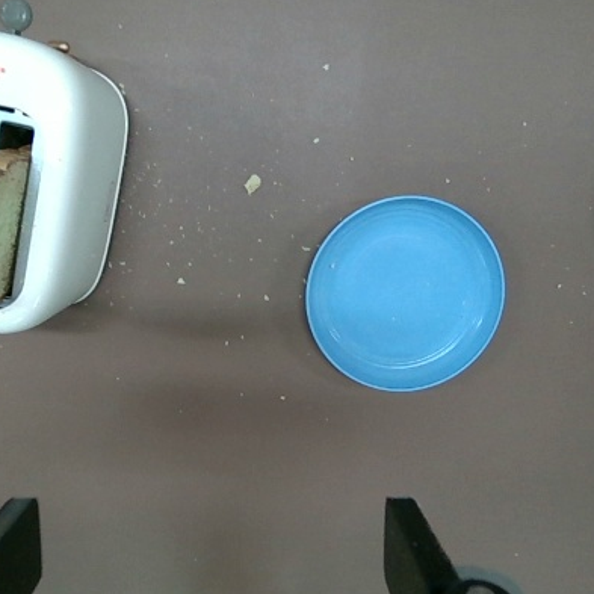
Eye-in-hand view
Would shoving the blue plate seen at <405, 283> leftward bring it closer to the middle of the picture?

yes

If every pixel's y were replaced by height minus y, which side would the blue plate seen at <405, 283> land on, left or right?

right

